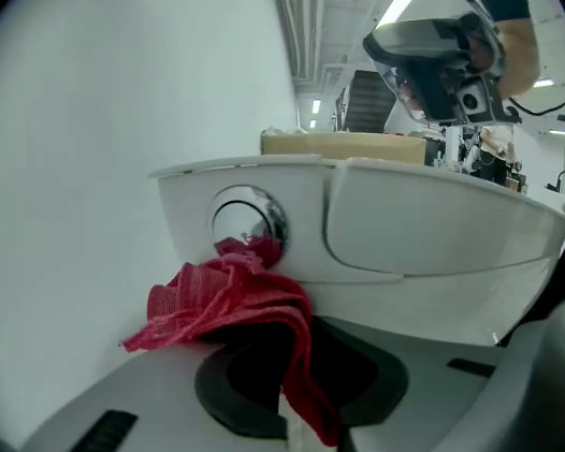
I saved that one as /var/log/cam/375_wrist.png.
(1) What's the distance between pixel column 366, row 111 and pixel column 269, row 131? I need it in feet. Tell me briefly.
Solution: Best guess: 12.8 ft.
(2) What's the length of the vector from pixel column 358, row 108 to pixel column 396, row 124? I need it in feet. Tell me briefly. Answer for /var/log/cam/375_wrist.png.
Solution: roughly 3.3 ft
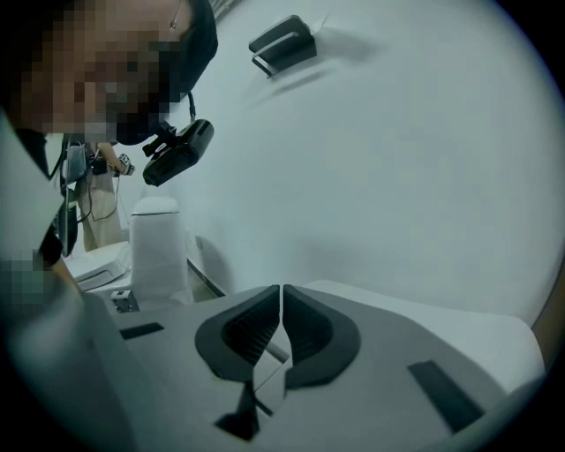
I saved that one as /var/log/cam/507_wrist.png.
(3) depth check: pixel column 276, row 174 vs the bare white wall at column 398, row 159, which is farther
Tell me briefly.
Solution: Pixel column 276, row 174 is more distant.
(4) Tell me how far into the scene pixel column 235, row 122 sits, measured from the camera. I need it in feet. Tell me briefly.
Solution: 1.2 ft.
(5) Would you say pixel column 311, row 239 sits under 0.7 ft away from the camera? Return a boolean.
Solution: False
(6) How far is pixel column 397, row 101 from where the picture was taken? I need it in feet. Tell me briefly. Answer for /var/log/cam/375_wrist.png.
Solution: 9.0 ft or so.
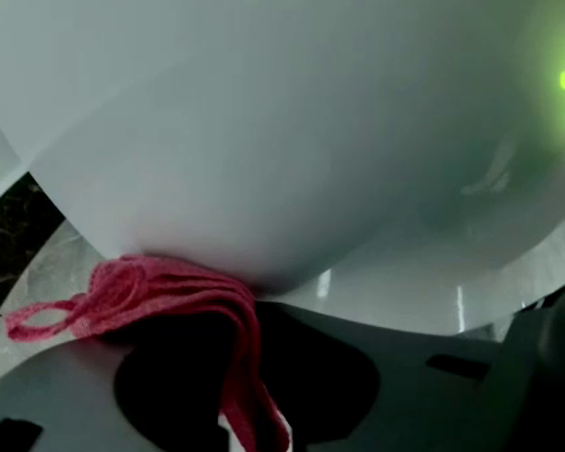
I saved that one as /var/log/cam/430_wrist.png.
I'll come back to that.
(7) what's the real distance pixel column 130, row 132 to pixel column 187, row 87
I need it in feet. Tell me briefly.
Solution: 0.1 ft or so.
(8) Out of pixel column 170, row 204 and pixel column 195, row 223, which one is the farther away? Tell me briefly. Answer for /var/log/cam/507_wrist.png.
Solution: Pixel column 195, row 223 is the more distant one.
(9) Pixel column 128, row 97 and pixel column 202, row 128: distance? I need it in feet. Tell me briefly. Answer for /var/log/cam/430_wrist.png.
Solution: Best guess: 0.1 ft.
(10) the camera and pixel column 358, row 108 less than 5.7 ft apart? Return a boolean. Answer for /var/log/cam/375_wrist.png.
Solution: False
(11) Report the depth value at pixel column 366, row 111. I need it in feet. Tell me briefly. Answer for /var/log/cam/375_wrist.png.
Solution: I'd estimate 10.3 ft.
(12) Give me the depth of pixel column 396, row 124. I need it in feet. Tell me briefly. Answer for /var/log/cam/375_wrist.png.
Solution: Close to 9.9 ft.
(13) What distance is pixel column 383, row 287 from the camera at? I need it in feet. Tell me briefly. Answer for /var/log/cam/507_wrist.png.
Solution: The camera is 0.7 ft from pixel column 383, row 287.
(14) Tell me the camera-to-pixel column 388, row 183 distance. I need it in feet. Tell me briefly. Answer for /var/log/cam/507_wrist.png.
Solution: It's 0.6 ft away.
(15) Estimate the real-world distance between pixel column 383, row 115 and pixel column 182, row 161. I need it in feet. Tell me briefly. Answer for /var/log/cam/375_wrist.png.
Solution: About 15.5 ft, straight-line.
